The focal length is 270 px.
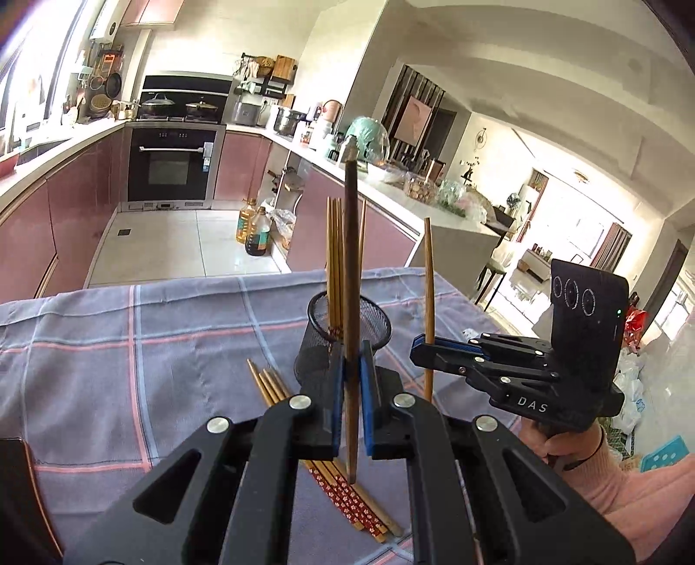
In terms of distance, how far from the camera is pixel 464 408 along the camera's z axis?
1.059 feet

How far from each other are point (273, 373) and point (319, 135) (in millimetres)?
1731

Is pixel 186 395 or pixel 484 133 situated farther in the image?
pixel 484 133

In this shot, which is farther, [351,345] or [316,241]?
[316,241]

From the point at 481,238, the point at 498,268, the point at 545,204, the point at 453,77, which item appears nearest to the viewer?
the point at 481,238

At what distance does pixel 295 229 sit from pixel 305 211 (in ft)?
0.552

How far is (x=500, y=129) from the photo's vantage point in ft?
13.551

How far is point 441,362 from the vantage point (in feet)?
0.562

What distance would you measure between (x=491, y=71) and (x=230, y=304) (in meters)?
3.247

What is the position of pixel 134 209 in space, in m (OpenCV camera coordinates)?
(-1.854, -0.617, 1.692)

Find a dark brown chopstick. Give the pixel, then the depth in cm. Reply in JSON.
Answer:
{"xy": [351, 260], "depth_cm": 11.2}

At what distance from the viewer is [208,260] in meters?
1.587

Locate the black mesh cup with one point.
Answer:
(378, 320)

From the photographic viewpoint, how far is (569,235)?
4252mm

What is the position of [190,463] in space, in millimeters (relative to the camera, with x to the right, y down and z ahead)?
(-43, 50, 50)

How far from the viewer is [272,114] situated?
197.9 centimetres

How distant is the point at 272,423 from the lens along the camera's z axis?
0.068 meters

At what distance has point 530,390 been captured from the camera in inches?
4.77

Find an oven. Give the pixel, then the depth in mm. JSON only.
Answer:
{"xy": [174, 165], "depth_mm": 1711}

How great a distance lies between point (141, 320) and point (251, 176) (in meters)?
2.252
